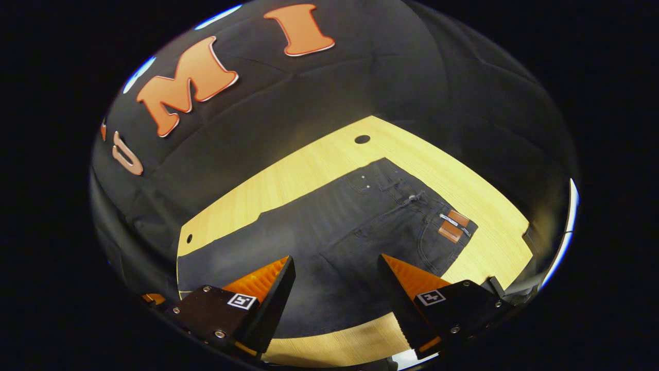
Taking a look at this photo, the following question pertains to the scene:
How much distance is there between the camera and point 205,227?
1.686ft

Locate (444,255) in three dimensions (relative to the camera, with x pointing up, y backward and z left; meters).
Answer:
(-0.126, -0.210, -0.192)

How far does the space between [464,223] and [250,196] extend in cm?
59.8

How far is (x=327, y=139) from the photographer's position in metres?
0.59

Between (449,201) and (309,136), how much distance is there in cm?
49.2

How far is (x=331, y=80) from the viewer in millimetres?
409

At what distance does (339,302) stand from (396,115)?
2.412 feet

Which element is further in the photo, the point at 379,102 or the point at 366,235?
the point at 379,102

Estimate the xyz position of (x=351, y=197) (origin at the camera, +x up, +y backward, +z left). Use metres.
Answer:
(-0.019, -0.374, -0.047)

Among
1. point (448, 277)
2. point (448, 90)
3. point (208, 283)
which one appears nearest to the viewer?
point (448, 277)

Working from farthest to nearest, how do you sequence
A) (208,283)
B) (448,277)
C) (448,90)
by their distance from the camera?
(448,90)
(208,283)
(448,277)

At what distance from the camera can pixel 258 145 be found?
0.51 metres

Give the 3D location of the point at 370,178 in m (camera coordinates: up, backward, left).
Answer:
(0.033, -0.396, -0.098)

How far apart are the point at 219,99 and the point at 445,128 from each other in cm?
92.6

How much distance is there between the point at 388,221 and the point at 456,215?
136mm

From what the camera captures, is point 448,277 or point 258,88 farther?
point 258,88

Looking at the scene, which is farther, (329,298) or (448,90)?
(448,90)

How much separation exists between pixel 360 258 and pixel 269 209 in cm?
29.6

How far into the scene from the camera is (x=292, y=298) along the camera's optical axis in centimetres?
24.2

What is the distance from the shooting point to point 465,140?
23.91 inches

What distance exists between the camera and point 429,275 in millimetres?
90

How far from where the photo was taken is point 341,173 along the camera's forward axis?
1.453 feet

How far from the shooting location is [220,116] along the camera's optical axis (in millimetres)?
367
